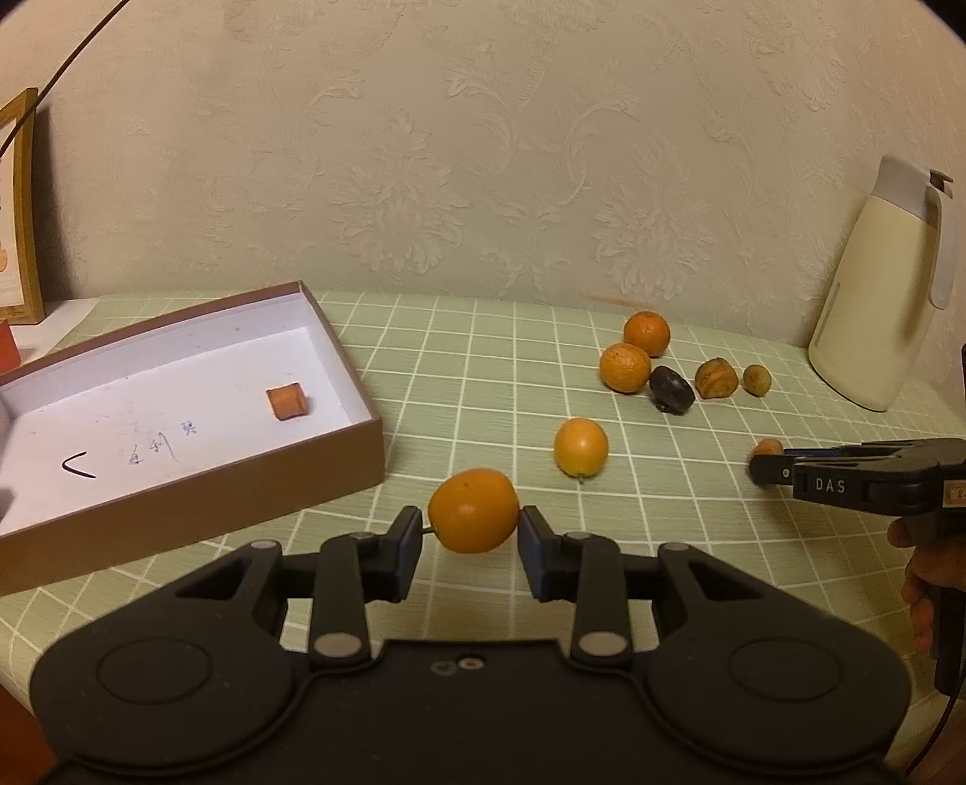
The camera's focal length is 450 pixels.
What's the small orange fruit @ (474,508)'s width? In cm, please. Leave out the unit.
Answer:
3.0
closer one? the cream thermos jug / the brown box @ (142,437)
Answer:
brown box
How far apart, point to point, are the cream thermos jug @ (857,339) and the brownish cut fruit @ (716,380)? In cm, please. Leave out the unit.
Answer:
20.5
